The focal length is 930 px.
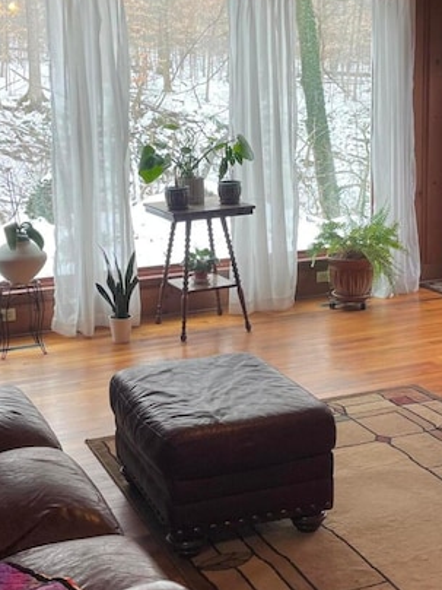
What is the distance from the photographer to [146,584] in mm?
1574

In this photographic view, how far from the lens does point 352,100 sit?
6.20 meters

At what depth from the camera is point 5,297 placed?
548 cm

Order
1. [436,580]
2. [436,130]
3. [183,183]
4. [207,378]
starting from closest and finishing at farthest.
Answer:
[436,580], [207,378], [183,183], [436,130]

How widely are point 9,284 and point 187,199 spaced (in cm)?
113

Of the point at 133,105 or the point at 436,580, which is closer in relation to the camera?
the point at 436,580

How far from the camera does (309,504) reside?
9.86 ft

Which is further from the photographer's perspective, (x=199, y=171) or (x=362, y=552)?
(x=199, y=171)

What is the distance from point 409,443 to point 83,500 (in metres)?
1.78

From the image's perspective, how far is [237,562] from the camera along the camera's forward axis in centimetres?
290

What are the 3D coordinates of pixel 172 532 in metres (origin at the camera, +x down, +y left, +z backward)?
(0.71, 0.14, -2.91)

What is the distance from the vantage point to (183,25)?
5.70 metres

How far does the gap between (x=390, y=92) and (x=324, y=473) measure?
12.1ft

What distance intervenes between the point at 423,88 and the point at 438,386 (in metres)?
2.68

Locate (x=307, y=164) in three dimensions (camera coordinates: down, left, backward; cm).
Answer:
(-88, -58, -620)

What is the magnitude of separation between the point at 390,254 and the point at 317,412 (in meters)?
3.26

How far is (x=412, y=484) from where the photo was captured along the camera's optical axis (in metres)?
3.37

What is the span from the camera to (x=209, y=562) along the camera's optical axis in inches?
115

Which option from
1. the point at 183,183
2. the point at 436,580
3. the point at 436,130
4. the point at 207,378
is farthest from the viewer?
the point at 436,130

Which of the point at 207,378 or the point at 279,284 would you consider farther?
the point at 279,284

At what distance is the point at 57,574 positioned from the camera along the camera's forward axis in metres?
1.96

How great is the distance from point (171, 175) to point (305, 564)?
336 centimetres

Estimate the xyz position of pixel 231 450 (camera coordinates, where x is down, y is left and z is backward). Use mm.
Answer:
(464, -32, -2851)
